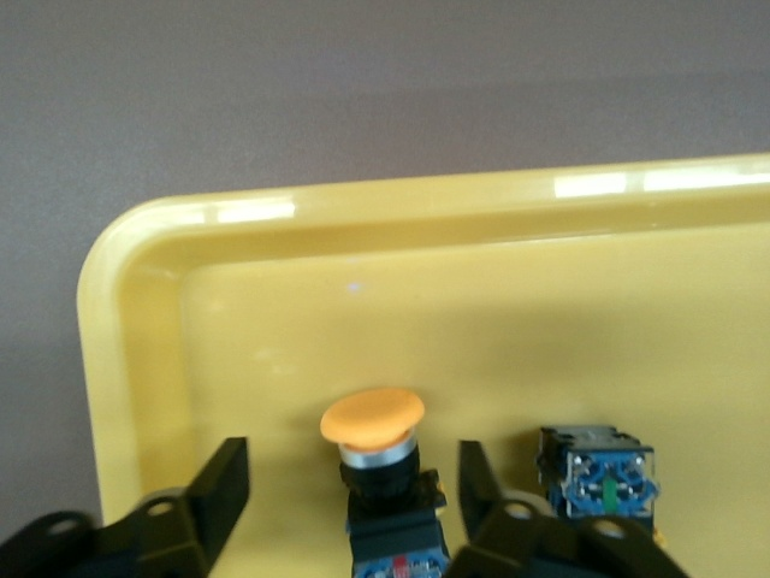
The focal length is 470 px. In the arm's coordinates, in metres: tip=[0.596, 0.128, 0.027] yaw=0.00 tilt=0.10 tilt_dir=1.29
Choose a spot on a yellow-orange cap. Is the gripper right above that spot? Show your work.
Yellow-orange cap: pixel (374, 425)
Spot straight below the gripper: (357, 460)
Offset right in the picture ≈ 0.006 m
Offset up in the picture ≈ 0.013 m
Picture right, in the arm's axes = (cos(yaw), sin(yaw)) = (cos(0.00), sin(0.00)) = (1.000, 0.000)
Picture up, in the arm's axes = (-sin(yaw), cos(yaw)) = (0.000, 1.000)
Move = offset right × picture right + offset up × picture up = 0.006 × (1.000, 0.000) + 0.013 × (0.000, 1.000) = (0.006, 0.013) m
Goal = tip + move = (0.596, 0.128) + (0.006, 0.013) = (0.602, 0.141) m
Length of the move = √(0.006² + 0.013²) = 0.014 m
Lined up (within 0.02 m)? 0.014 < 0.02, so yes
